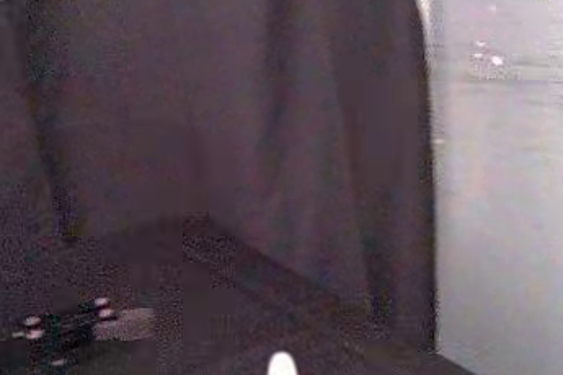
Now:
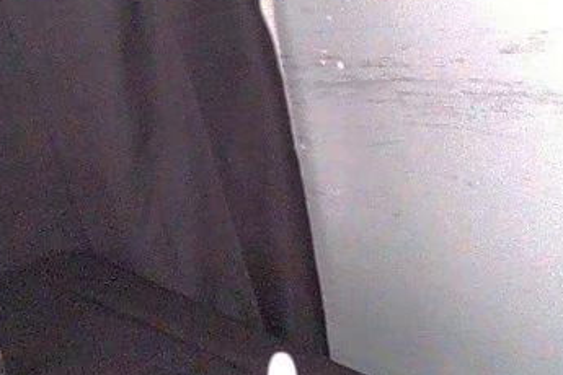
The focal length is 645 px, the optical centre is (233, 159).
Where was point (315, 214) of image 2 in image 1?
[443, 212]
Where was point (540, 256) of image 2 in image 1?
out of view
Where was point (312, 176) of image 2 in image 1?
[445, 173]
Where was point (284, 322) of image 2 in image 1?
[394, 318]
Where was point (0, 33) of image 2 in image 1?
out of view
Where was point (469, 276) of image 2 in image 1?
out of view
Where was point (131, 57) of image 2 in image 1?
[276, 30]
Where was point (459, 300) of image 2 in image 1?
out of view
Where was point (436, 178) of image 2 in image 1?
out of view
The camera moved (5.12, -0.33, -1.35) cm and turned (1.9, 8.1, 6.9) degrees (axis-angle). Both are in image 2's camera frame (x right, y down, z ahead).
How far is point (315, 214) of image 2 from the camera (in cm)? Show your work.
In image 1: (443, 212)
Lens distortion: small
Without the rotation = (443, 212) rotated by (-1.9, -8.1, -6.9) degrees = (352, 212)
Shift in x = 352 − 315 = 37 px
Pixels from centre = 352 − 233 = 119 px
Depth = (focal length × move right − pixels from centre × move ahead) / shift = (645 × 5.12 − 119 × (-1.35)) / 37 = (3302.4 − (-160.65)) / 37 = 3463.05 / 37 = 93.6 cm
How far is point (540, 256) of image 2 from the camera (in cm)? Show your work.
In image 1: out of view, so can't triangulate
Depth by eye ≈ 68.6 cm
